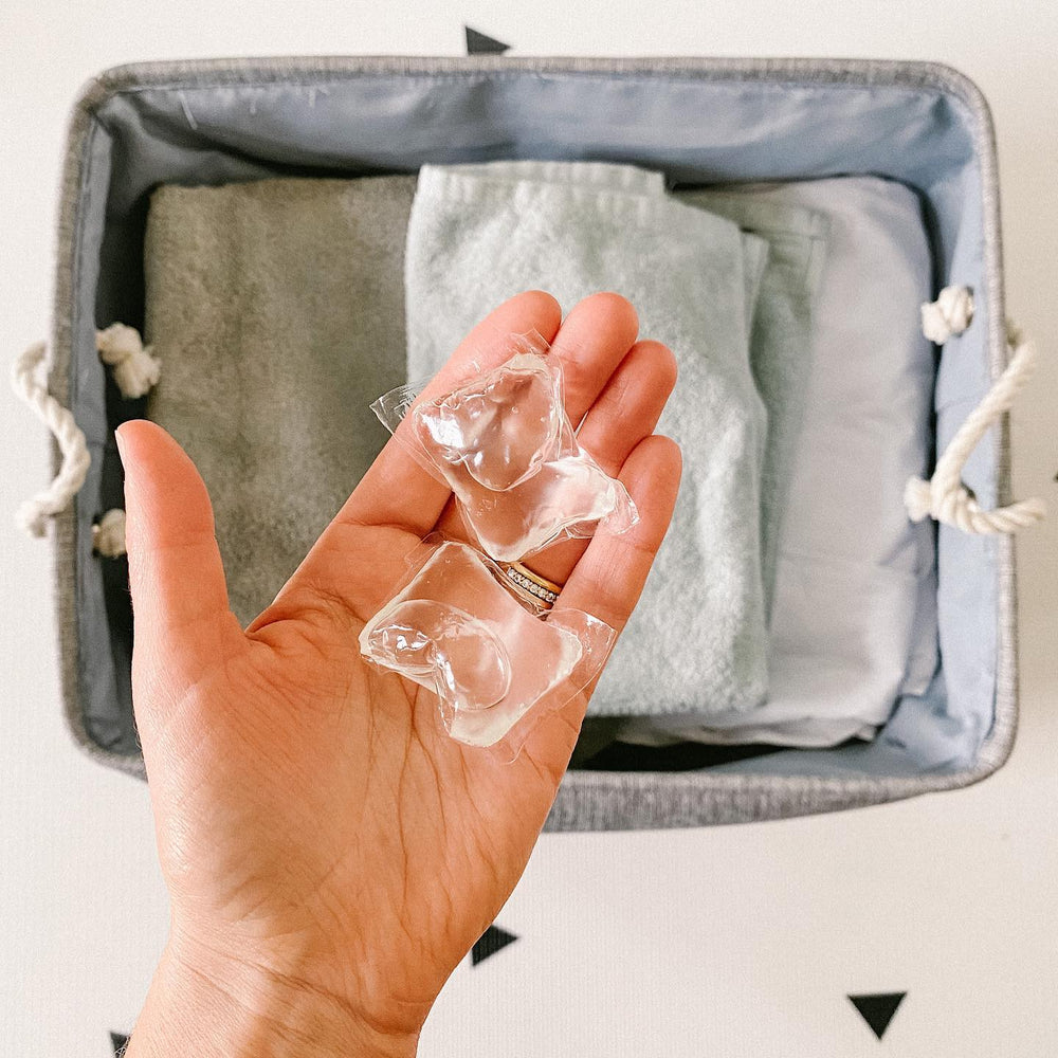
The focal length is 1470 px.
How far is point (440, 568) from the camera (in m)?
0.50
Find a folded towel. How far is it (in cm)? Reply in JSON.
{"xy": [849, 486], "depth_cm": 60.3}
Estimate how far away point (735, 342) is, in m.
0.58
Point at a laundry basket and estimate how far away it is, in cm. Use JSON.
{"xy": [560, 123], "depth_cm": 57.0}
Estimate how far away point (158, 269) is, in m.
0.58
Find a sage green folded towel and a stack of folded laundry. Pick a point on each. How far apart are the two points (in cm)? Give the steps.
Sage green folded towel: at (701, 413), depth ~ 56.4 cm
Stack of folded laundry: at (743, 404), depth ~ 56.8 cm
Gap across the image ~ 1.7 cm
Depth gap = 56.8 - 56.4 = 0.4 cm
Straight-line distance = sqrt(gap across the image**2 + depth gap**2) = sqrt(1.7**2 + 0.4**2) = 1.7 cm
